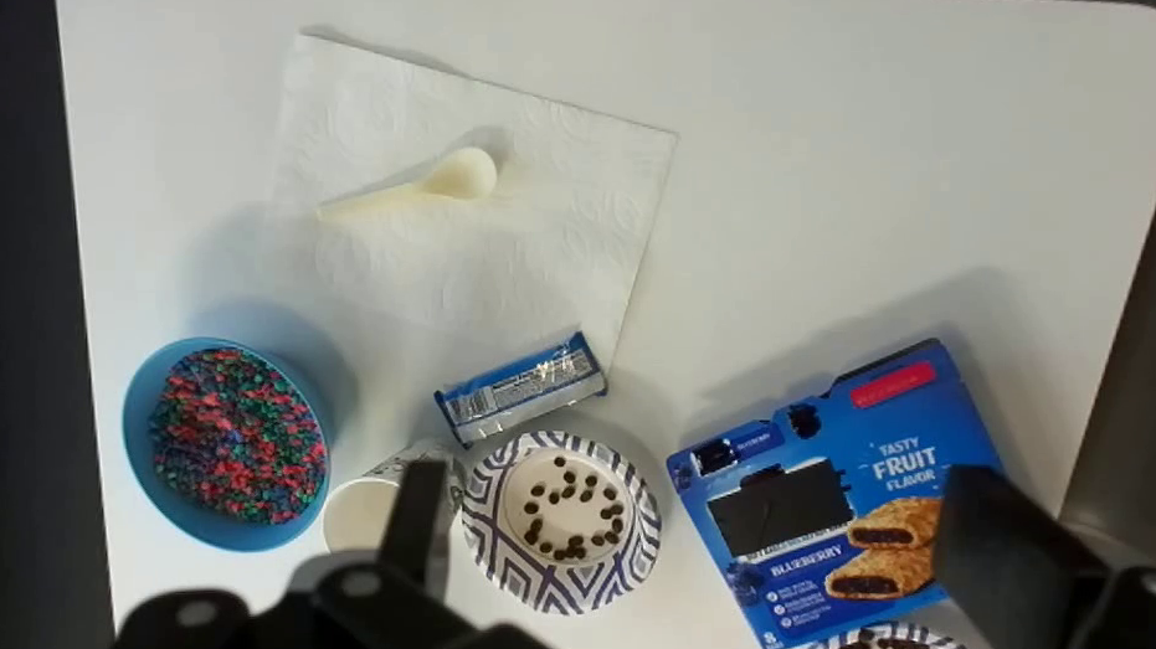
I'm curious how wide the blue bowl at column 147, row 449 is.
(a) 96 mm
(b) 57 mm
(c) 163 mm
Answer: c
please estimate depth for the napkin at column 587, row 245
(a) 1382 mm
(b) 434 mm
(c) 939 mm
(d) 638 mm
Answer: d
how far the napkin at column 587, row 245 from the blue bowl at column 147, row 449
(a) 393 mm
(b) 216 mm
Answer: a
